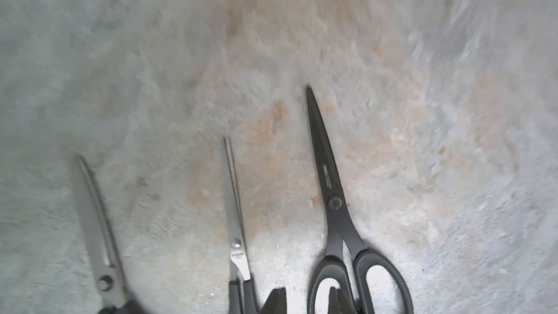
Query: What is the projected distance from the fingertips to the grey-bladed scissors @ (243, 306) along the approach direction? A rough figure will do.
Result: ~3 centimeters
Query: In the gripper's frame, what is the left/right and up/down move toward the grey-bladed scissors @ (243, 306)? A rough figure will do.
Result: 5 centimeters to the left, 6 centimeters down
